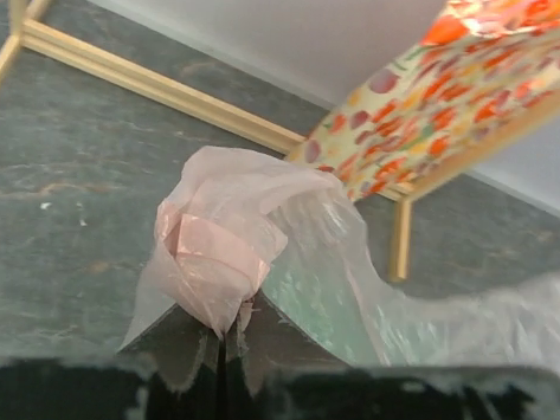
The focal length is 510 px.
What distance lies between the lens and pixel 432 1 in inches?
26.19

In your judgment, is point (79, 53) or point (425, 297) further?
point (425, 297)

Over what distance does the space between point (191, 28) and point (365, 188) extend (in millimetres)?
349

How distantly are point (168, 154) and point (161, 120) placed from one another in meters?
0.053

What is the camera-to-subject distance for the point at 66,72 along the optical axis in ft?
2.138

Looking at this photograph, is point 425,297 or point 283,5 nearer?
point 283,5

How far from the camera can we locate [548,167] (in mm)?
903

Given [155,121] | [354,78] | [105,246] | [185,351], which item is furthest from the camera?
[354,78]

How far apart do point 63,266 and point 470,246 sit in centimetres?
61.8

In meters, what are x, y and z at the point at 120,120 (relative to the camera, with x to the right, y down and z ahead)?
(-0.213, -0.119, 0.660)

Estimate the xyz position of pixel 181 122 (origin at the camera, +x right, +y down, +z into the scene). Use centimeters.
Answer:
(-13.8, -12.2, 69.9)

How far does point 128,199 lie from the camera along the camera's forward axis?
623mm

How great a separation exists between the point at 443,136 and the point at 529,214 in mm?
369

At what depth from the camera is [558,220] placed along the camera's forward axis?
3.183ft

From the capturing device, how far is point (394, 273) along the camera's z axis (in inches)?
29.56

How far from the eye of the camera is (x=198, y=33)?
756 mm

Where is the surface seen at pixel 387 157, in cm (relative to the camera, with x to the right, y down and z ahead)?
(13.2, -6.5, 65.1)

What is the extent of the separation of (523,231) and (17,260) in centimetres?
80.1

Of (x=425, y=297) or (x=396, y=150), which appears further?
(x=425, y=297)

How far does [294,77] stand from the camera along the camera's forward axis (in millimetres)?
804

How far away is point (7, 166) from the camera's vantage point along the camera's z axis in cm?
57.3

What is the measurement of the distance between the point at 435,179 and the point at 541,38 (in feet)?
0.966

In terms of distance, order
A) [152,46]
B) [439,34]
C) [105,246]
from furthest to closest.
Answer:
[152,46] → [105,246] → [439,34]
